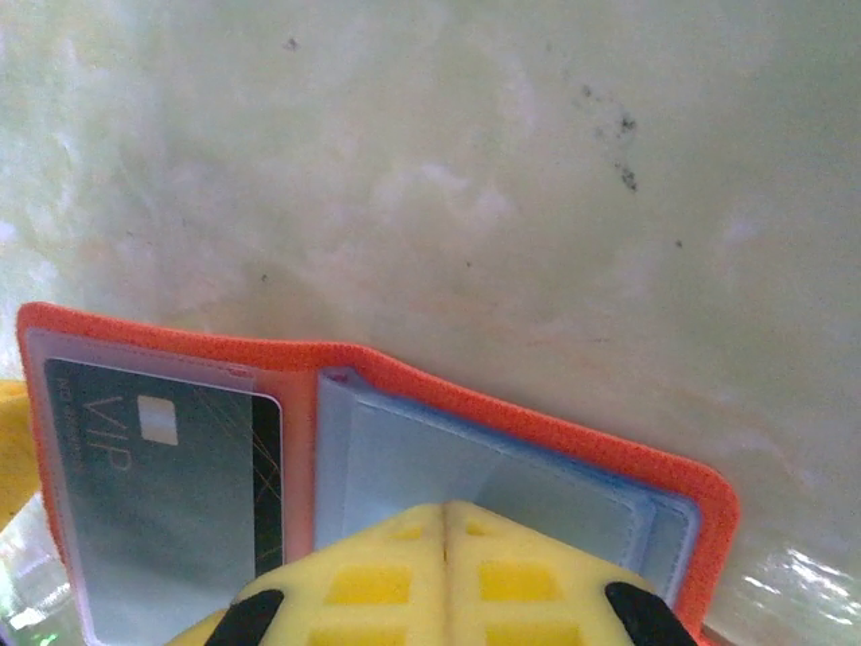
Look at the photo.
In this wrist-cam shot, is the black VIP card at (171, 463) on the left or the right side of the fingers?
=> left
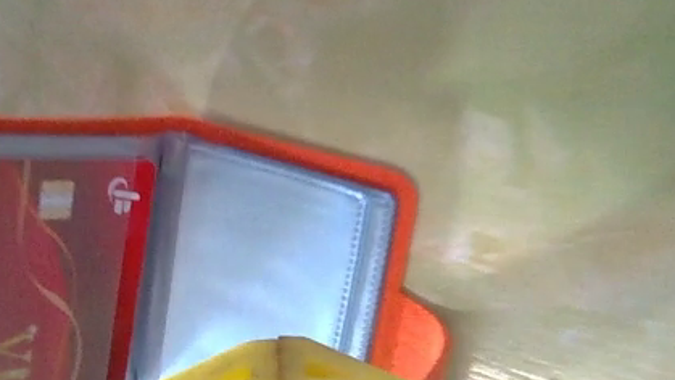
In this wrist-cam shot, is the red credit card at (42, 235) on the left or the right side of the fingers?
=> left
